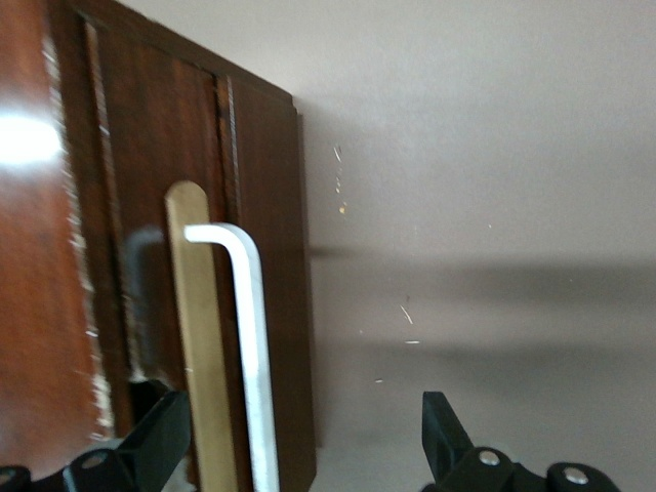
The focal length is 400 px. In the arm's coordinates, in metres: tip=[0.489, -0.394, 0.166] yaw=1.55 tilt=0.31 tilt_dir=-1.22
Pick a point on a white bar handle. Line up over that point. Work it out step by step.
White bar handle: pixel (248, 350)
Where the gripper would land: (379, 283)
Gap right in the image ≈ -0.034 m
Gap up in the image ≈ 0.011 m, ignoring height (the point only appears below the landing spot because of the viewpoint)
Image right, in the arm's axes = (cos(yaw), sin(yaw)) = (cos(1.55), sin(1.55)) = (0.021, 1.000)
Image up, in the arm's axes = (-sin(yaw), cos(yaw)) = (-1.000, 0.021)
Move = gap right × image right + gap up × image up = -0.034 × (0.021, 1.000) + 0.011 × (-1.000, 0.021) = (-0.012, -0.034) m
Goal = tip + move = (0.489, -0.394) + (-0.012, -0.034) = (0.477, -0.428) m
Length of the move = √((-0.012)² + (-0.034)²) = 0.036 m
Lined up to begin with (within 0.02 m)? 0.036 ≥ 0.02, so no
